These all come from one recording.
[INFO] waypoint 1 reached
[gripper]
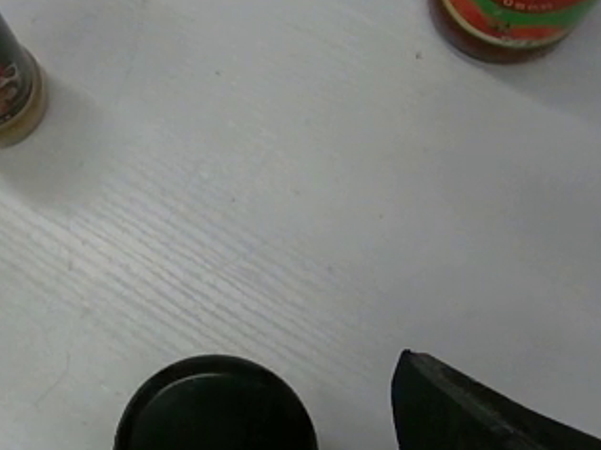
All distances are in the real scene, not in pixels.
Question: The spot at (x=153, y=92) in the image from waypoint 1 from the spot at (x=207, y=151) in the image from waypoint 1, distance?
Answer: 29mm

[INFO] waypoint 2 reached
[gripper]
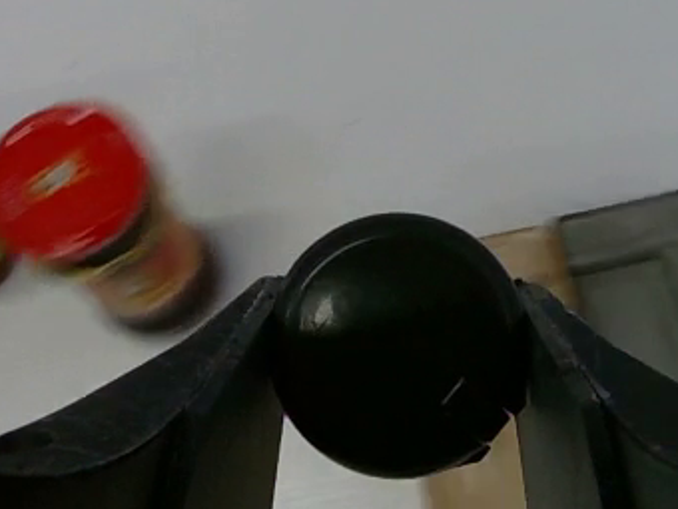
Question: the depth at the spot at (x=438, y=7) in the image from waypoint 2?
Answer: 473mm

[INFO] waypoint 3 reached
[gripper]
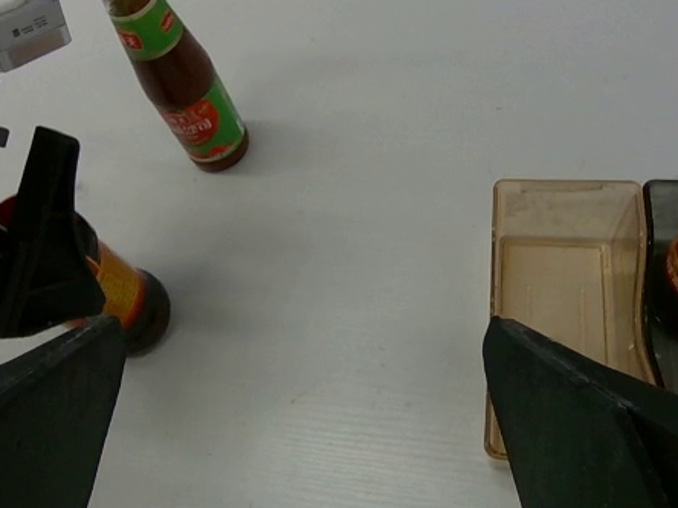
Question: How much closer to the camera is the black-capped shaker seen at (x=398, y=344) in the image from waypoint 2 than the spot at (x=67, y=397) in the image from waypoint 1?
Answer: 116mm

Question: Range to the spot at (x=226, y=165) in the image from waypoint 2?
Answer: 450mm

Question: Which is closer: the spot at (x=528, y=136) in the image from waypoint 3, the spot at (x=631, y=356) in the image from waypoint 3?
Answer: the spot at (x=631, y=356) in the image from waypoint 3

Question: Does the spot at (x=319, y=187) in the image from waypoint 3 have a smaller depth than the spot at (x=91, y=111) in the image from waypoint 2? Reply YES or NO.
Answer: NO

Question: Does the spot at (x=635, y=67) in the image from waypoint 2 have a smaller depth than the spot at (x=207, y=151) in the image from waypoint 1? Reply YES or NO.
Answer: NO

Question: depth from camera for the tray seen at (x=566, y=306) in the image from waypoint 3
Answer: 386mm

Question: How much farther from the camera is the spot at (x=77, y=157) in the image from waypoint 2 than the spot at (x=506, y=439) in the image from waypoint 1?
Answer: 205mm

